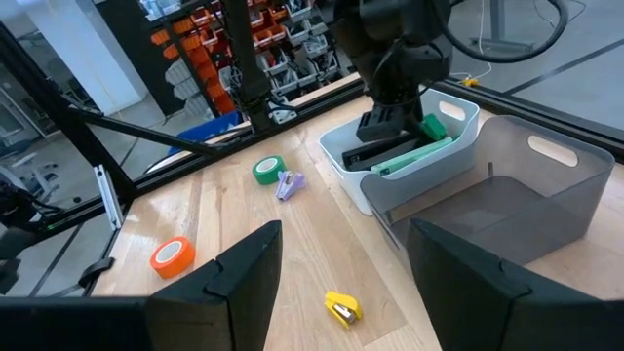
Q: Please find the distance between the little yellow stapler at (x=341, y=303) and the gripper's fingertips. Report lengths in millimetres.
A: about 232 mm
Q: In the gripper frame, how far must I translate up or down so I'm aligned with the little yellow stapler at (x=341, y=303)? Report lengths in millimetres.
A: 172 mm down
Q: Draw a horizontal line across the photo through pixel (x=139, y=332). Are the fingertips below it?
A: no
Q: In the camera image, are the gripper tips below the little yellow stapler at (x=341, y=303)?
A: no
